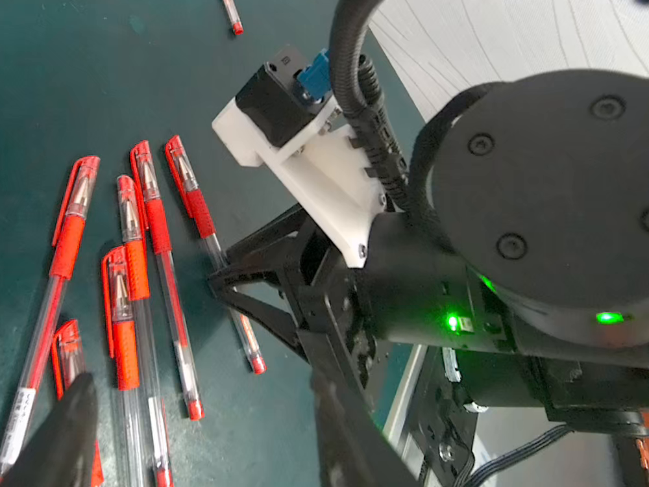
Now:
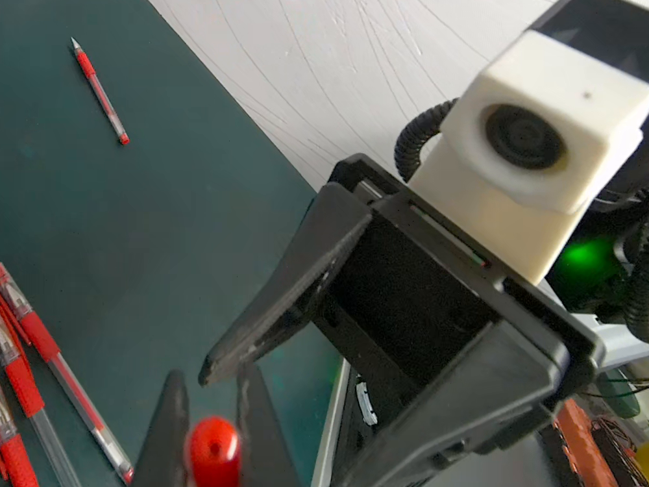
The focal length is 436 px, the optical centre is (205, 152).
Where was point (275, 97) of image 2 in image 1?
[401, 6]
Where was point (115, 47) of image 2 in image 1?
out of view
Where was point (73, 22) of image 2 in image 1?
out of view
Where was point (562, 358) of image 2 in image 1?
moved
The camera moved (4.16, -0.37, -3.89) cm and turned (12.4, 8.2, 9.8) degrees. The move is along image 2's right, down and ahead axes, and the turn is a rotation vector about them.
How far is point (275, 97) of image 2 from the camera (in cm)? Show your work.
Same point in image 1: (401, 6)
Lens distortion: small, but non-square pixels can throw off triangulation
Depth by eye ≈ 68.8 cm
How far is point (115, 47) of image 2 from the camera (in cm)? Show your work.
Same point in image 1: out of view, so can't triangulate
Depth by eye ≈ 52.9 cm
